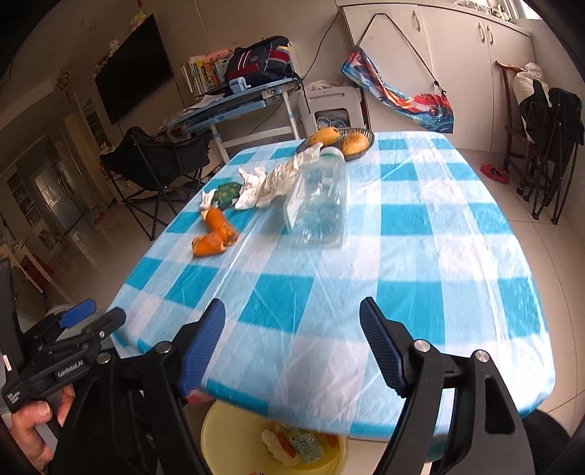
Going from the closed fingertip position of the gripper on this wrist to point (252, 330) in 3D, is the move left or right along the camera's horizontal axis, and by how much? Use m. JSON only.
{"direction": "left", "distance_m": 0.033}

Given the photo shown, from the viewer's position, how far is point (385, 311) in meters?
0.15

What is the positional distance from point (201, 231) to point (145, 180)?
94.0cm

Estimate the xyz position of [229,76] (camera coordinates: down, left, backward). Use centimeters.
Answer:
(-85.0, 31.3, -86.2)

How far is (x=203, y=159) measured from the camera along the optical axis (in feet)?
3.50

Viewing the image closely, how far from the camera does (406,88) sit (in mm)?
832

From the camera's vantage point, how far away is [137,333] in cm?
18.9

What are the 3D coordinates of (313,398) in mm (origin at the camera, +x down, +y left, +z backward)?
(96, -14, -117)

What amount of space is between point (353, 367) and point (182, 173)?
112.7 cm

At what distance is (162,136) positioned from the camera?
1.35 meters

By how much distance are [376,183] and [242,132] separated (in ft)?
4.95

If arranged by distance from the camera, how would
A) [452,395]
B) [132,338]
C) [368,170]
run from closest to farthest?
[452,395]
[132,338]
[368,170]

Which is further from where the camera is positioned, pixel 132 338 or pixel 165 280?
pixel 165 280

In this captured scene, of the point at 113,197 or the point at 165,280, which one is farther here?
the point at 113,197

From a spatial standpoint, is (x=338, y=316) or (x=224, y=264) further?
(x=224, y=264)

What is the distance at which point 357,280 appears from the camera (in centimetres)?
17.8

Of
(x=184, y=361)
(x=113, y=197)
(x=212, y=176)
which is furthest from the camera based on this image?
(x=113, y=197)

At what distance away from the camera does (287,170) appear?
0.25 metres

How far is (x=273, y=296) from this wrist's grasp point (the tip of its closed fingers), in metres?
0.06

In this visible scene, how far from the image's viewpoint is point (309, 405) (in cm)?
11.4

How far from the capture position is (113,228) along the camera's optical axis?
185.3 centimetres

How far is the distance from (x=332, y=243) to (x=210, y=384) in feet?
0.55

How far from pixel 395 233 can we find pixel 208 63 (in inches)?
64.29

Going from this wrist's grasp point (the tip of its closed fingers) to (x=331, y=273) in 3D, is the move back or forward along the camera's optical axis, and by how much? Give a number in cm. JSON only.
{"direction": "forward", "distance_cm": 6.2}

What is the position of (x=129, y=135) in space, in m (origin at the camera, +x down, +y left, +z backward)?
(-0.478, 0.703, -0.697)

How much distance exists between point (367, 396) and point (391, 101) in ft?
3.94

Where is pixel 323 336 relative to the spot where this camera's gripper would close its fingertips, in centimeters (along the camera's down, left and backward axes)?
(2.8, -2.1, -2.1)
